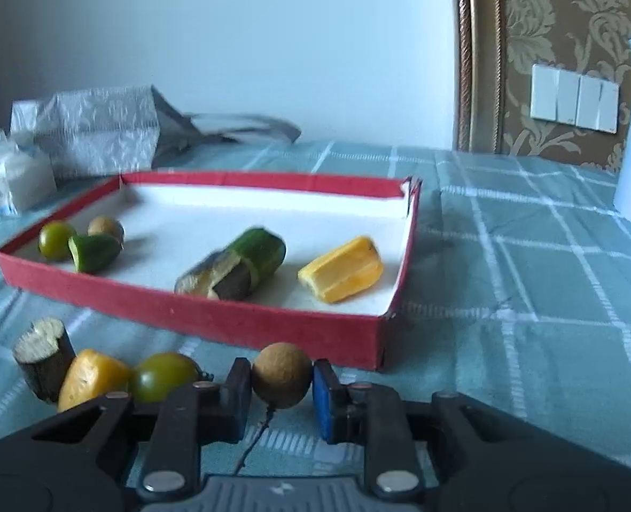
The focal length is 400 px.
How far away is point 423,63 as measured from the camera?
0.634 meters

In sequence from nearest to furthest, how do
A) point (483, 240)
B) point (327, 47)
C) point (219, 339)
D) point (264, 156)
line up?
1. point (219, 339)
2. point (483, 240)
3. point (264, 156)
4. point (327, 47)

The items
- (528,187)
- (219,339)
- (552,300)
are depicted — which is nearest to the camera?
(219,339)

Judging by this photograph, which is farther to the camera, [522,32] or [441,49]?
[441,49]

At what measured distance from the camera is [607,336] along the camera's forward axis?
0.202 metres

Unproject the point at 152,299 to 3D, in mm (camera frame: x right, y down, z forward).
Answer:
(-90, 24, 206)

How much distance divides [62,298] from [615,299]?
1.336 ft

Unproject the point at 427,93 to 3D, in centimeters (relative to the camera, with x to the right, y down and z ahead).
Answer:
(20.6, -29.3, 66.1)

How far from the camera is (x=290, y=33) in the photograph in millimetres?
654

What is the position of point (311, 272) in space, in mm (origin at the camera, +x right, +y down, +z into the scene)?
(-2, 9, 237)

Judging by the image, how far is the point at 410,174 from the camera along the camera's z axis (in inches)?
18.03

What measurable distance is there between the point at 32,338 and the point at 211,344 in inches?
4.08

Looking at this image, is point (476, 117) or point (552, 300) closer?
point (552, 300)

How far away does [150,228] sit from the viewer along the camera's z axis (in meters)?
0.347

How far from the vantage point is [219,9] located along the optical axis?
649 mm

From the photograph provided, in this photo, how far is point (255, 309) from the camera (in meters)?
0.186

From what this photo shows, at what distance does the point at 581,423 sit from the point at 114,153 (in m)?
0.579

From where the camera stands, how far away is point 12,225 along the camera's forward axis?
388 mm

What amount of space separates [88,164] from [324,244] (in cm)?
39.8

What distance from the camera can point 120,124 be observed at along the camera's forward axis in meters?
0.485

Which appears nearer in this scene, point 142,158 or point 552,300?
point 552,300

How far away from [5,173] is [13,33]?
2.384ft

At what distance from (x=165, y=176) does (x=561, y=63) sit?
2.044ft
